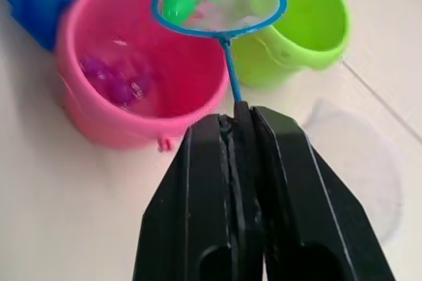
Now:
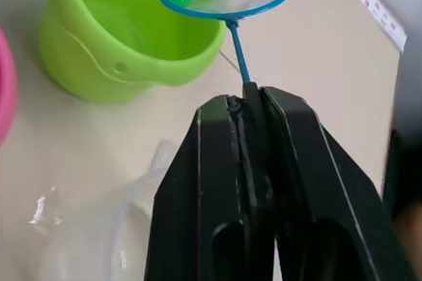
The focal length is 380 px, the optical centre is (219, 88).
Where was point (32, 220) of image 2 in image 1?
hidden
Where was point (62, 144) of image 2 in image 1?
hidden
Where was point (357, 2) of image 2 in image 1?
out of view
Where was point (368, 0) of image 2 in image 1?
out of view
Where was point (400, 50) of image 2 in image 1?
out of view
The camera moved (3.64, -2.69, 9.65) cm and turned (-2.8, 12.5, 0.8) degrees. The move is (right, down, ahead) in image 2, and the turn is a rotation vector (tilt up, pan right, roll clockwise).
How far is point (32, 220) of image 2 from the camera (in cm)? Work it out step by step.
Match in image 1: hidden, so can't triangulate
Estimated depth ≈ 22.3 cm
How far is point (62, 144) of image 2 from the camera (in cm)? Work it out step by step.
Match in image 1: hidden, so can't triangulate
Estimated depth ≈ 24.8 cm
